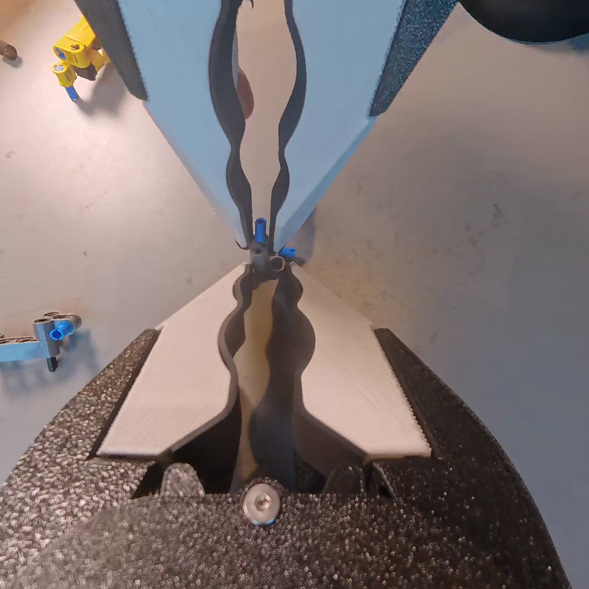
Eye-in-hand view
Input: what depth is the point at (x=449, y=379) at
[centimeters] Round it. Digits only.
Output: 15
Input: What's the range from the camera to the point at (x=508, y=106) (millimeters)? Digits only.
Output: 190
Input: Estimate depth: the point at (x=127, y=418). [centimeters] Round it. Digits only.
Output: 7
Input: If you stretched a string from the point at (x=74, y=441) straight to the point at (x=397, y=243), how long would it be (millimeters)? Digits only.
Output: 150
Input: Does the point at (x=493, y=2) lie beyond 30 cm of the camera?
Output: no
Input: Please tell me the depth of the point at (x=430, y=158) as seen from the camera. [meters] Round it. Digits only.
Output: 0.18
